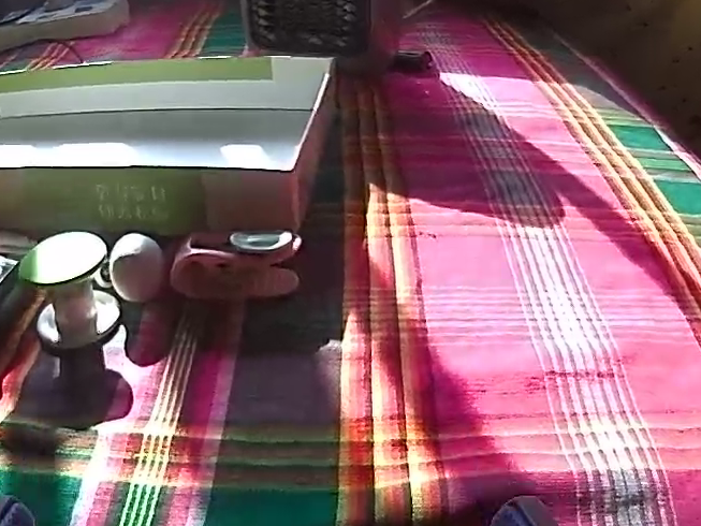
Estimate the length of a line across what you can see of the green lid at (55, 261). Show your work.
Physical size ~ 3.3 cm
Edge pixels: (20, 273), (104, 245)
Apparent size = sqrt((104 - 20)**2 + (273 - 245)**2) = 89 px
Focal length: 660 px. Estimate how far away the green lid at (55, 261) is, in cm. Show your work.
Distance = focal length * physical size / apparent size = 660 * 3.3 / 89 = 24.5 cm
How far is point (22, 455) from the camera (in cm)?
20.1
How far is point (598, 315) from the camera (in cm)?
22.9
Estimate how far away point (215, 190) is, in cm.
26.4
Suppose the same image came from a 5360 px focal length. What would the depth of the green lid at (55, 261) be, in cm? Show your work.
Distance = focal length * physical size / apparent size = 5360 * 3.3 / 89 = 198.7 cm
